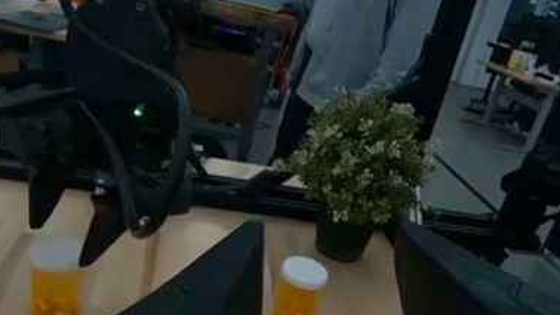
Operator: What's the 3D distance point (255,56) to point (255,43), in meters? Just the number.
Robot: 0.09
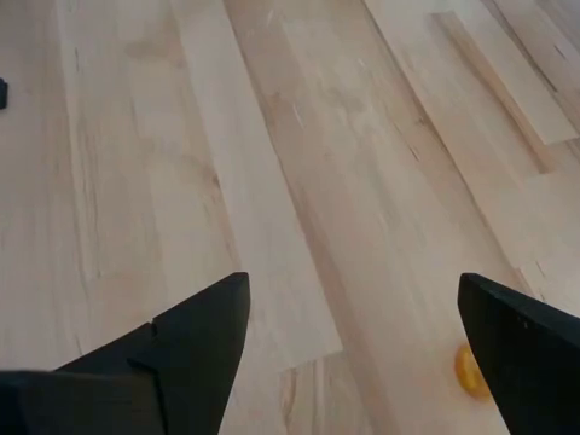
Operator: What's the 3D distance point (574,128) to point (282,85), in meters? Just the number.
Robot: 0.27
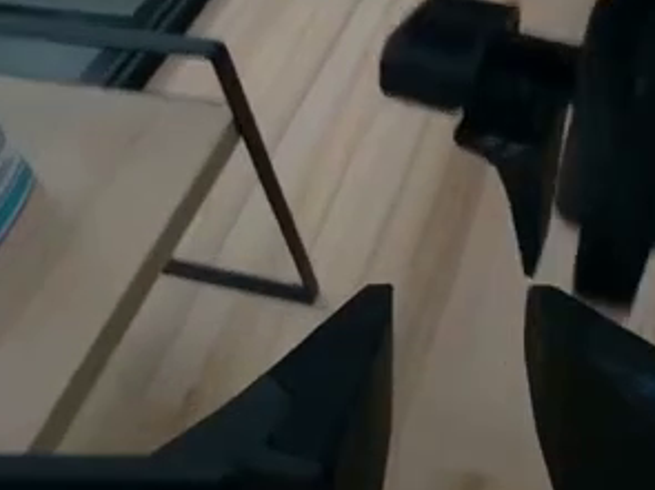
Operator: What's the 3D distance point (489,80) to point (507,382), in meters? Just the number.
Robot: 0.19
